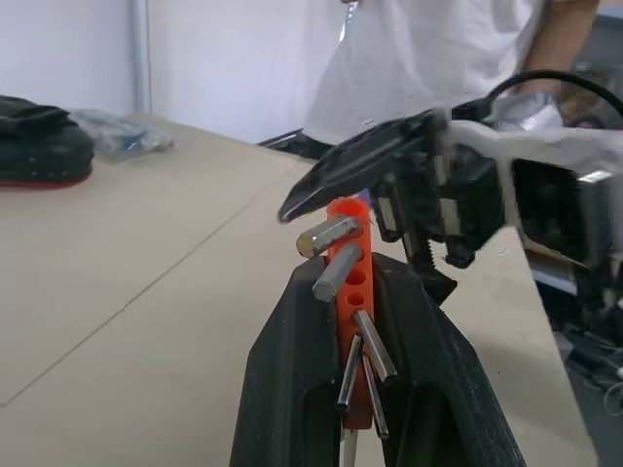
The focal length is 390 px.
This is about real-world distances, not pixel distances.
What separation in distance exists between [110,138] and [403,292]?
63.9 cm

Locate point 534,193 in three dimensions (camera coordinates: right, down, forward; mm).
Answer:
(91, -17, 156)

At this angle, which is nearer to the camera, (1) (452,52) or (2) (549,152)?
(2) (549,152)

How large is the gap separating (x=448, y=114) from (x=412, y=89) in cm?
58.7

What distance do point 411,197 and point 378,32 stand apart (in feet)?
2.089

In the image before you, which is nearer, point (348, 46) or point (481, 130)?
point (481, 130)

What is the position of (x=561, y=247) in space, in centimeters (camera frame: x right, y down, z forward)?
(10.3, 0.5, 15.7)

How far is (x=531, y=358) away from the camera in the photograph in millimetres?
348

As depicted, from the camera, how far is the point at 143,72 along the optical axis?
3.215 ft

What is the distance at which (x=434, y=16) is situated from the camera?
66.7 centimetres

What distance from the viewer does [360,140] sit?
0.167m

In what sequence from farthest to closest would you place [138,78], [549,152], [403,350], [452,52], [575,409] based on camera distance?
[138,78], [452,52], [575,409], [549,152], [403,350]

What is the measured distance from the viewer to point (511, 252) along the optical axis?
53.1 cm

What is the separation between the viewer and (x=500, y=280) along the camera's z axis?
0.459 metres

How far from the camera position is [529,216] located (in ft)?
0.534

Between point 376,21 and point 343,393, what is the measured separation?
2.523 ft

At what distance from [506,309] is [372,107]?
1.577 feet

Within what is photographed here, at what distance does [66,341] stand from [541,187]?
32.3cm

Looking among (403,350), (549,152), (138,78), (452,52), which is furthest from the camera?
(138,78)

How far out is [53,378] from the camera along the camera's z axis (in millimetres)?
258

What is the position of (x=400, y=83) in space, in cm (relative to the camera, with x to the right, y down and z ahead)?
(16.6, -28.4, 71.7)

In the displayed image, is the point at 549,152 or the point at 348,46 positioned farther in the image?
the point at 348,46

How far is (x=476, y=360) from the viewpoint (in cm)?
6.4
